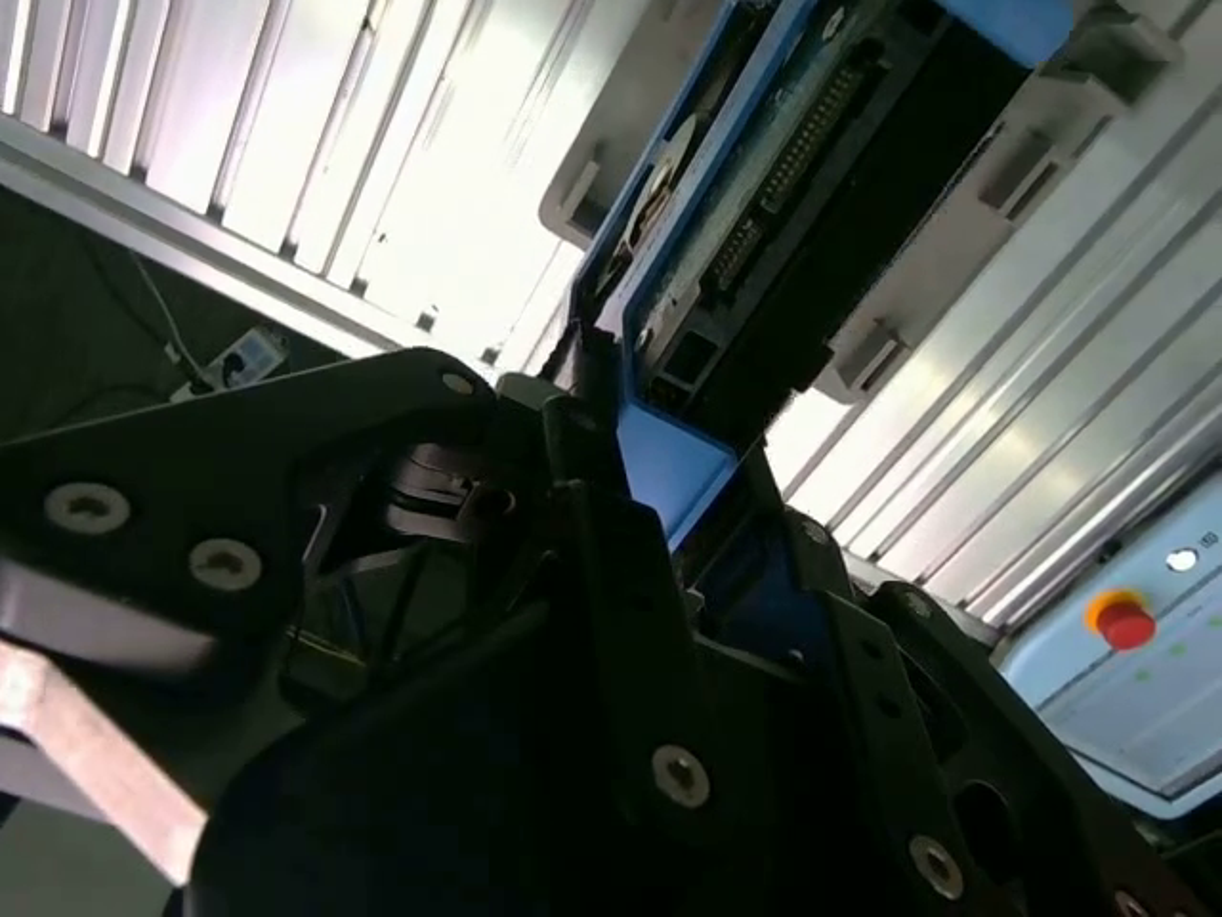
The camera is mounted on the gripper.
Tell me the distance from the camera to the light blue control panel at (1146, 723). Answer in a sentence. I'd say 52.4 cm.
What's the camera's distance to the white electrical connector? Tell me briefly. About 130.6 cm from the camera.
